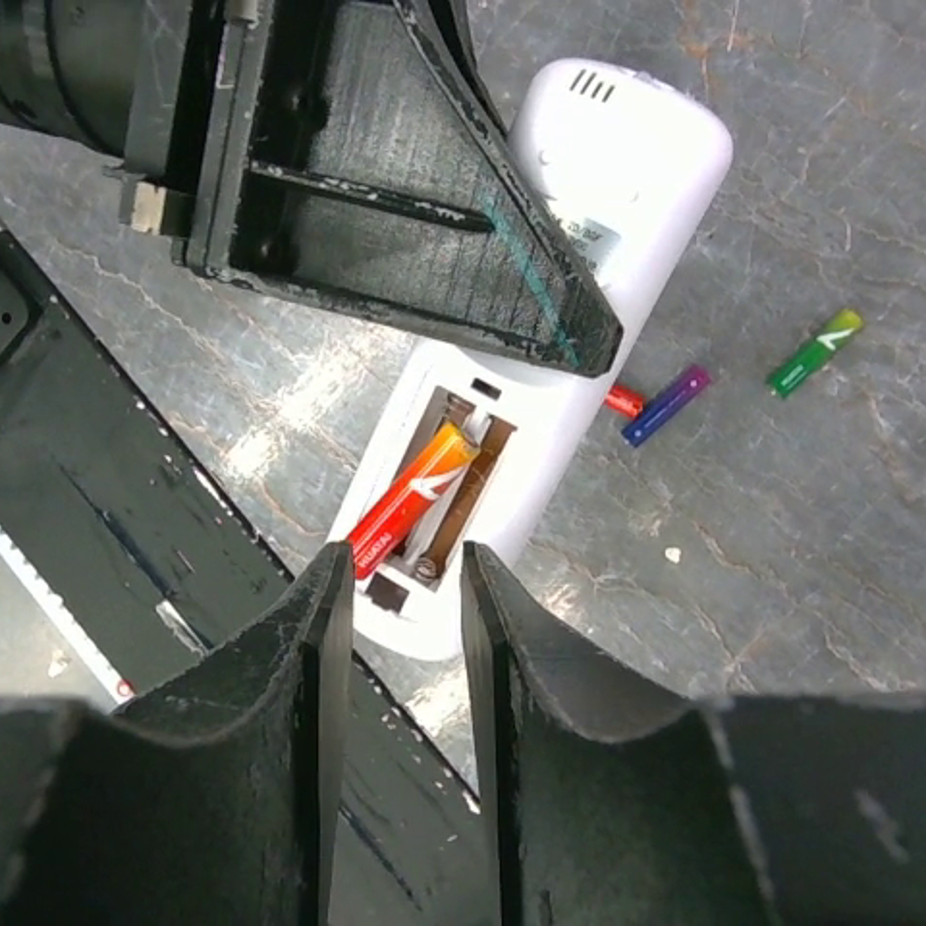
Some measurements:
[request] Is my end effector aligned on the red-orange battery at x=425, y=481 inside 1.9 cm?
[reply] yep
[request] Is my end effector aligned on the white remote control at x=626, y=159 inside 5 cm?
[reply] nope
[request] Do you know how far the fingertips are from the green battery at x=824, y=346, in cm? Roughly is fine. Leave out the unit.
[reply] 24
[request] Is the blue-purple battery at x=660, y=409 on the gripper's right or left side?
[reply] right
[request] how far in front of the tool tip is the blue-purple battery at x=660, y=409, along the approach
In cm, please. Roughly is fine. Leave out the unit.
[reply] 14
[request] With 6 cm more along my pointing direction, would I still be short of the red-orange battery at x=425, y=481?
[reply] nope
